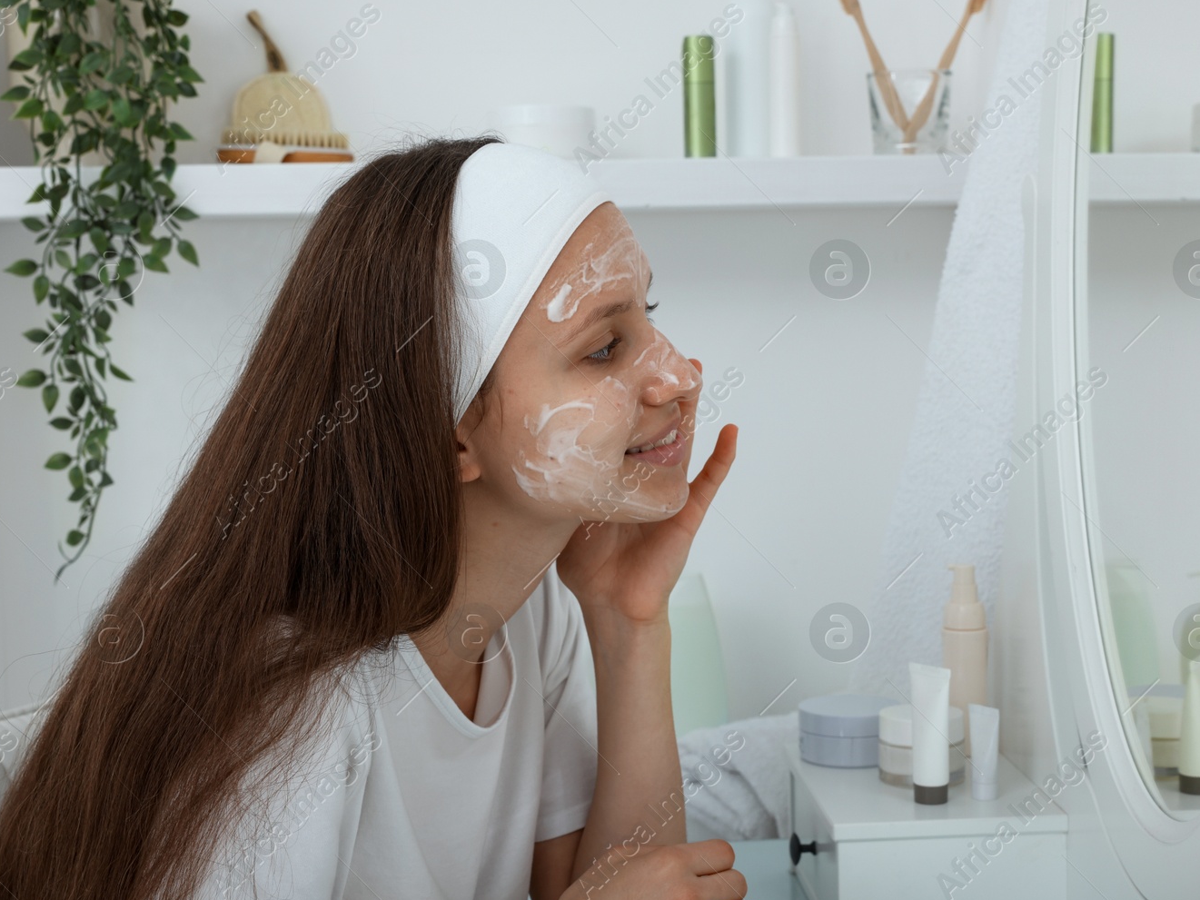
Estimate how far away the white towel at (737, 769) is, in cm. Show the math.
Opposite edges: (738, 720), (737, 840)
Real size ~ 12.5 cm
Size in pixels = sqrt((738 - 737)**2 + (840 - 720)**2) = 120 px
Focal length ~ 1180 px
Distance = focal length * real size / size in pixels = 1180 * 12.5 / 120 = 122.9 cm
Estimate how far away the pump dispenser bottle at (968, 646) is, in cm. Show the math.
Opposite edges: (965, 564), (964, 710)
Real size ~ 12.2 cm
Size in pixels = sqrt((965 - 964)**2 + (710 - 564)**2) = 146 px
Distance = focal length * real size / size in pixels = 1180 * 12.2 / 146 = 98.6 cm
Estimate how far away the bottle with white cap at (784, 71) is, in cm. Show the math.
Opposite edges: (781, 3), (785, 157)
Real size ~ 17.1 cm
Size in pixels = sqrt((785 - 781)**2 + (157 - 3)**2) = 154 px
Distance = focal length * real size / size in pixels = 1180 * 17.1 / 154 = 131.0 cm
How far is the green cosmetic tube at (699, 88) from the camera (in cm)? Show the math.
Opposite edges: (697, 35), (700, 157)
Real size ~ 13.5 cm
Size in pixels = sqrt((700 - 697)**2 + (157 - 35)**2) = 122 px
Distance = focal length * real size / size in pixels = 1180 * 13.5 / 122 = 130.6 cm
